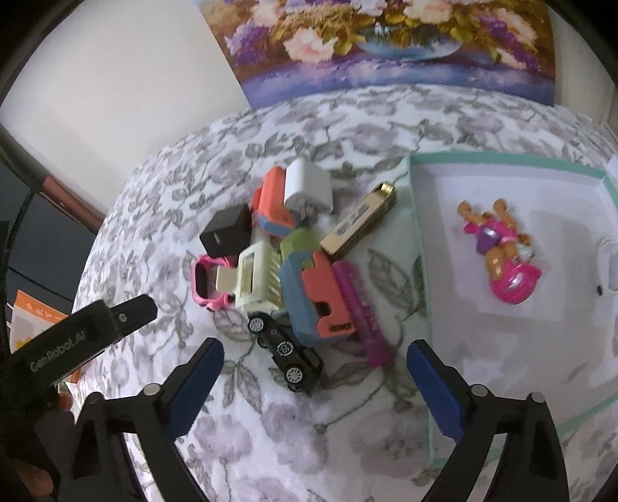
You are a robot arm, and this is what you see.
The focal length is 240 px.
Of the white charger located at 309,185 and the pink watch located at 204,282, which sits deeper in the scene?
the pink watch
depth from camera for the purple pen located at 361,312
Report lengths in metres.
0.158 m
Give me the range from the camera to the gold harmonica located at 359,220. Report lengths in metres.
0.181 m
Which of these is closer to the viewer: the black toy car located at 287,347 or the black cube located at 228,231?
the black toy car
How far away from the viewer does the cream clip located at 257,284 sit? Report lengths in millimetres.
175 mm
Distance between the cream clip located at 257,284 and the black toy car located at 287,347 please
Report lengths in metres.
0.054 m
